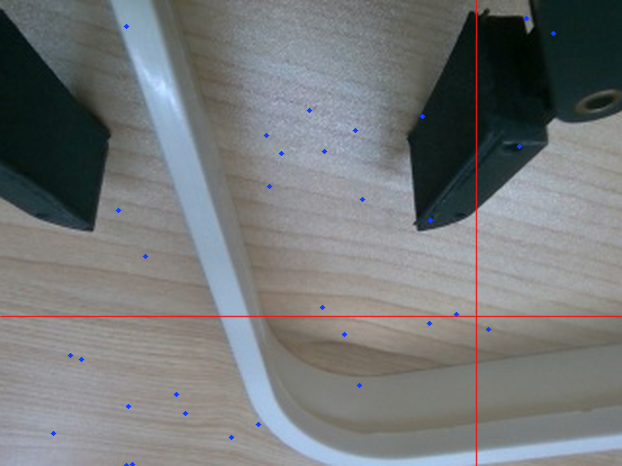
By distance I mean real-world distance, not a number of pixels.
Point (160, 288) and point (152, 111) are 0.073 m apart.
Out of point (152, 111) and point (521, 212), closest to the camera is point (152, 111).
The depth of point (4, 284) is 0.121 m.
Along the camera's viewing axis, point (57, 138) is 0.073 m out.
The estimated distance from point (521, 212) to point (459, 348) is 0.050 m.
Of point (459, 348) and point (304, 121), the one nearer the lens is point (304, 121).
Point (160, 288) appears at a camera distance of 0.124 m.
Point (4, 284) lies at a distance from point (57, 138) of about 0.074 m.
